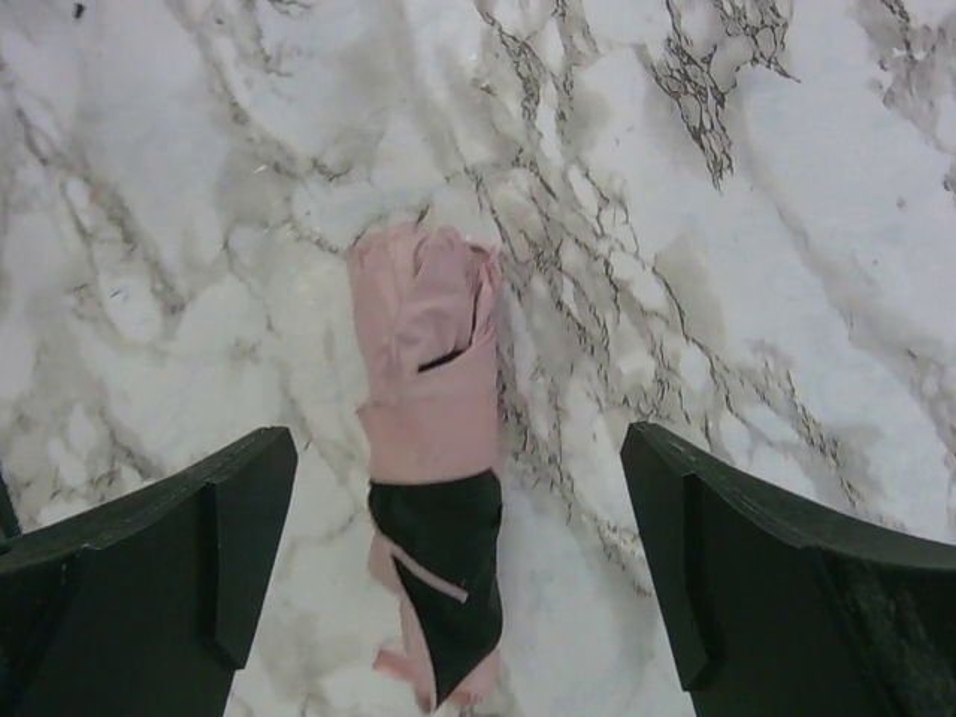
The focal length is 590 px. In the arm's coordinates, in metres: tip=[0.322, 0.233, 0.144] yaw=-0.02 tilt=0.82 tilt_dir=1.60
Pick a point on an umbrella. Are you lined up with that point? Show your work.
Umbrella: pixel (426, 375)
Where the gripper would land if lowered straight down: (476, 403)
Error right in the image ~ -0.018 m
Error up in the image ~ 0.012 m
Image right, in the arm's axes = (cos(yaw), sin(yaw)) = (cos(-0.02), sin(-0.02)) = (1.000, -0.020)
Image up, in the arm's axes = (-sin(yaw), cos(yaw)) = (0.020, 1.000)
Move = error right * image right + error up * image up = -0.018 * (1.000, -0.020) + 0.012 * (0.020, 1.000) = (-0.018, 0.012) m
New position = tip + move = (0.322, 0.233) + (-0.018, 0.012) = (0.304, 0.245) m
Distance to move = sqrt((-0.018)**2 + 0.012**2) = 0.022 m
Lined up (within 0.02 m)? 0.022 >= 0.02, so no
